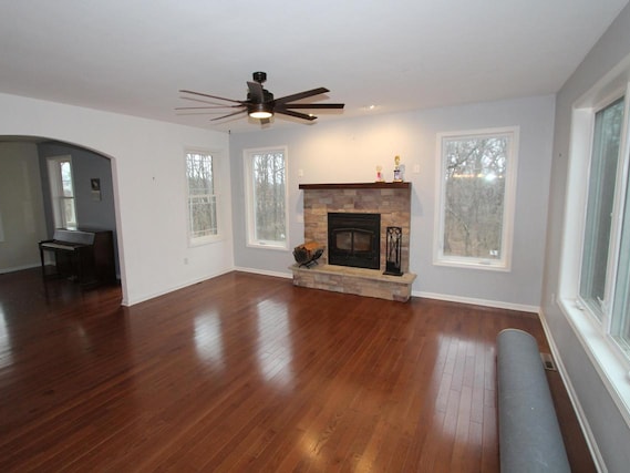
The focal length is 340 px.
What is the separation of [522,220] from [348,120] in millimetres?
2690

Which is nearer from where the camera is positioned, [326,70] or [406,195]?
[326,70]

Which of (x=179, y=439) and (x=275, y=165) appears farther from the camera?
(x=275, y=165)

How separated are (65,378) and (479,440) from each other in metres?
3.26

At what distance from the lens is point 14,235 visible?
6.56m

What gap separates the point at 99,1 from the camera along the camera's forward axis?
5.86 feet

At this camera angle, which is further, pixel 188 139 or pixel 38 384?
pixel 188 139

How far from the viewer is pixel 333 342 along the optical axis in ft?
11.6

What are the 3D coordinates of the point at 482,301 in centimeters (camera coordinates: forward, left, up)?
(458, -218, -86)

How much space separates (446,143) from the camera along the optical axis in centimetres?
459

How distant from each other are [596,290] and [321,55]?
9.18ft

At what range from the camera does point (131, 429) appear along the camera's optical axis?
2270 millimetres

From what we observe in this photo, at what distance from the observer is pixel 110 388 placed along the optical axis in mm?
2733

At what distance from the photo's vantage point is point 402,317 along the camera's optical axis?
4.19m

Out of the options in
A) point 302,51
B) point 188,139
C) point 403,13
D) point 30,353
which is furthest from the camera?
point 188,139

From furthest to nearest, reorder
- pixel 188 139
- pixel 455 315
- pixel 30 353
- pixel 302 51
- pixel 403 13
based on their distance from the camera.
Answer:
pixel 188 139 → pixel 455 315 → pixel 30 353 → pixel 302 51 → pixel 403 13

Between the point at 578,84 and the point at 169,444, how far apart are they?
13.7 feet

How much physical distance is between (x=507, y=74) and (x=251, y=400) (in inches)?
143

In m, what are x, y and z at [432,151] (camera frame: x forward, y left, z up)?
(4.63, -1.56, 1.14)

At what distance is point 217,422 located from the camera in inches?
92.4

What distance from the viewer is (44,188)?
6.86 metres

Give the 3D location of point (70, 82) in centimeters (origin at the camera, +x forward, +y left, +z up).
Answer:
(308, 227, 143)

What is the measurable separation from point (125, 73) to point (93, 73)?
27cm
